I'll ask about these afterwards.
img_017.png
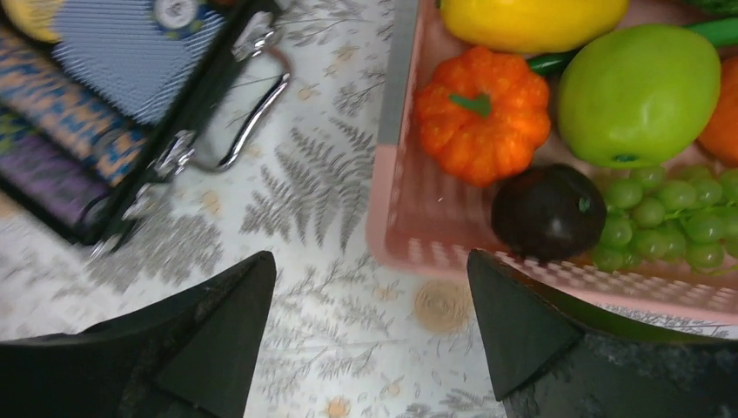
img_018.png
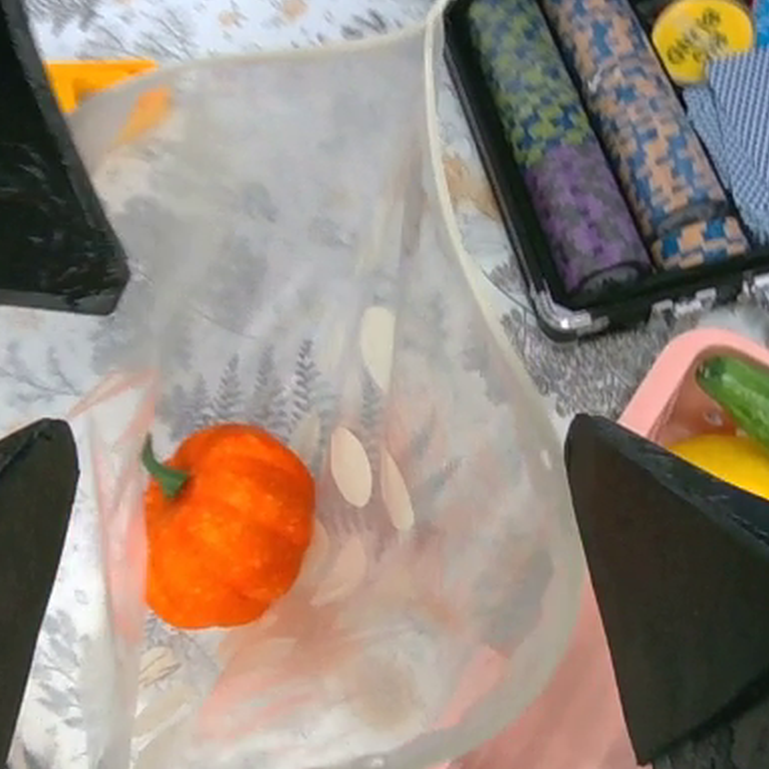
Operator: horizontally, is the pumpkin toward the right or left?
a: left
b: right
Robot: a: left
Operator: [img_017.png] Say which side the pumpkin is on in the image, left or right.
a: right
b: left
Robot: a: right
